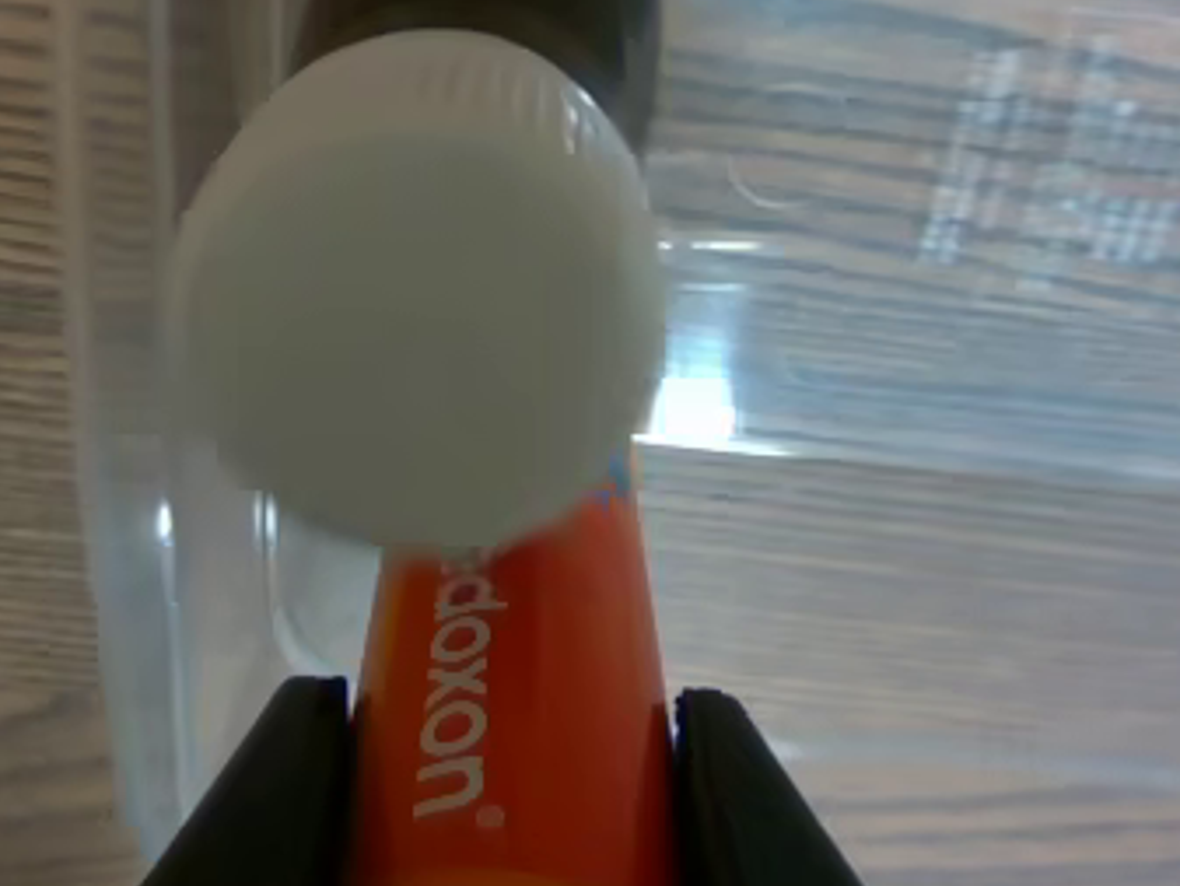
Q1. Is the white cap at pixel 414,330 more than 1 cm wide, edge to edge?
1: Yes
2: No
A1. 1

